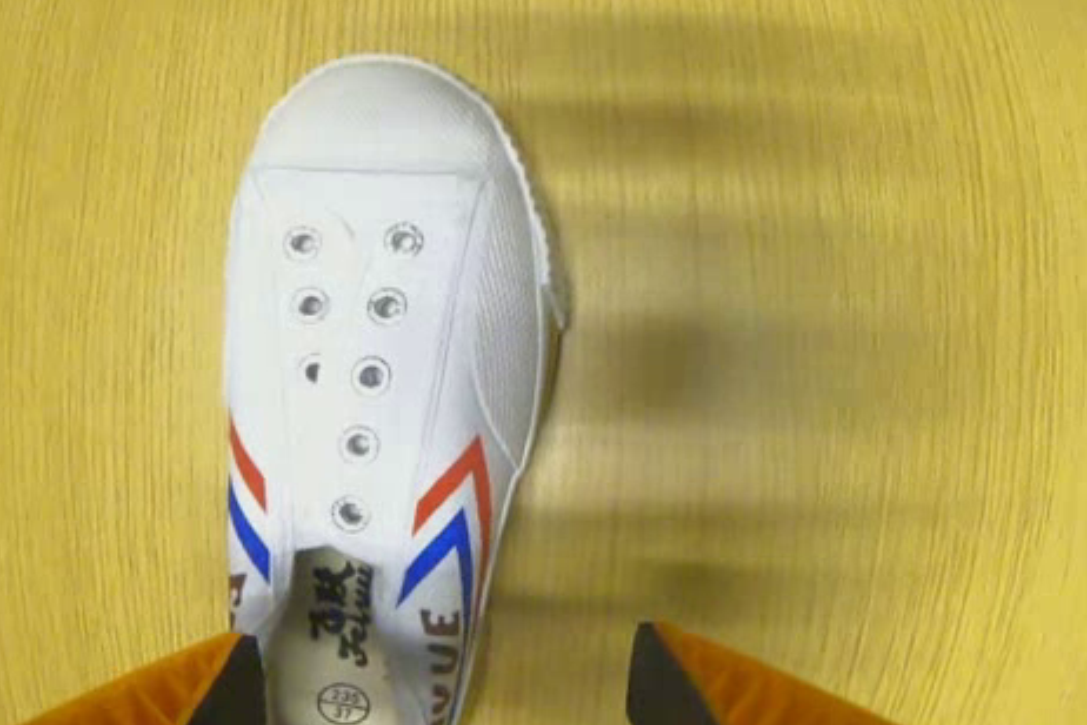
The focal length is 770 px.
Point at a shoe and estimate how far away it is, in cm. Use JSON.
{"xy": [391, 328], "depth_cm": 18.1}
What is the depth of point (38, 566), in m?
0.246
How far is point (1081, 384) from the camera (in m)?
0.191
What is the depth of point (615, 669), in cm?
21.1
